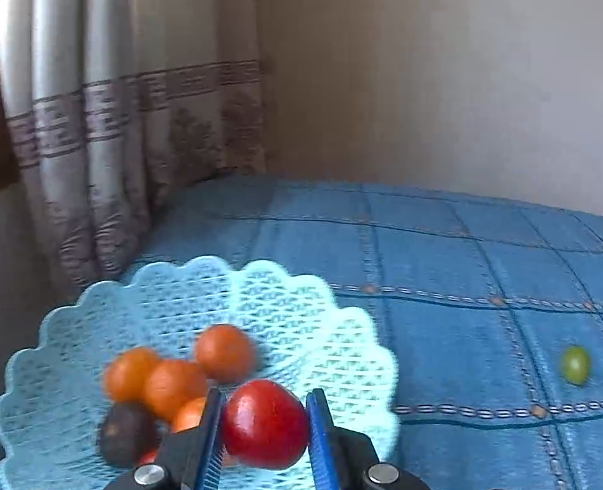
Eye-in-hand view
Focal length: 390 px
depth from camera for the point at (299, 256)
About 38.4 centimeters.
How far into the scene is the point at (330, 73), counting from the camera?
About 108.2 centimeters.
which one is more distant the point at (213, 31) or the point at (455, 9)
The point at (455, 9).
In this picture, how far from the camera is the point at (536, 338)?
About 29.7 centimeters.
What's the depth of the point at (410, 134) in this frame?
About 113.7 centimeters.
